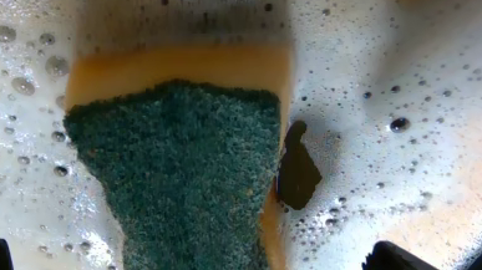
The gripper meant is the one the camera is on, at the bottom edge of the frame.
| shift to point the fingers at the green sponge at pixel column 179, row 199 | Left by 0 cm / up by 1 cm |
